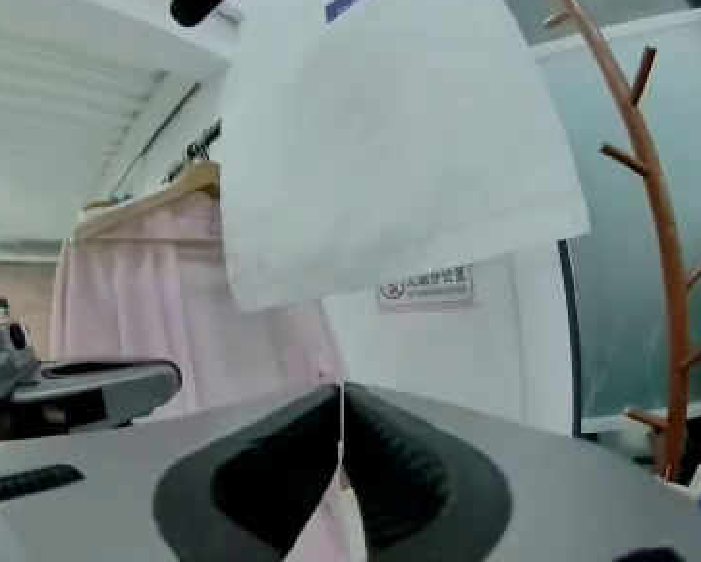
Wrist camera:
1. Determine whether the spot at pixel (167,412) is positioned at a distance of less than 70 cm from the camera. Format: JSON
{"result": true}
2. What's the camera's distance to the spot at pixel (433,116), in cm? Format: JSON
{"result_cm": 21.6}
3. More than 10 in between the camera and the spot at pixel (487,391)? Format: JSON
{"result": true}
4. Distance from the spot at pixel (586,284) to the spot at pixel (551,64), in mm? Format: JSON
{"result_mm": 725}
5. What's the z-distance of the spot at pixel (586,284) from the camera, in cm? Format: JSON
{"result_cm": 75.2}
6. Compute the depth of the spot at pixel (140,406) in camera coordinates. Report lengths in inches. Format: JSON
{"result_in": 6.3}
